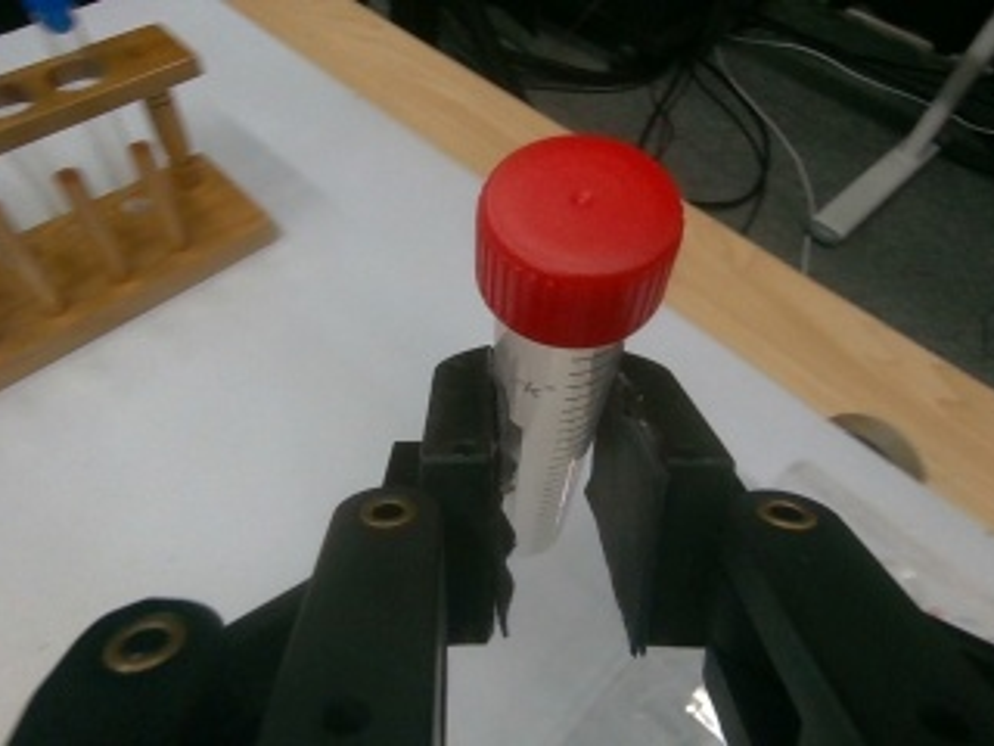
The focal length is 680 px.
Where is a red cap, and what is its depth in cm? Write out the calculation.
Position in the image: (579, 209)
Endpoints: (579, 138), (579, 346)
Apparent size = 346 - 138 = 208 px
Actual size: about 1.9 cm
Depth = focal length * actual size / apparent size = 680 * 1.9 / 208 = 6.2 cm
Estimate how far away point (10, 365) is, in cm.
28.0
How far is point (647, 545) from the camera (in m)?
0.077
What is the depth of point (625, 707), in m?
0.226
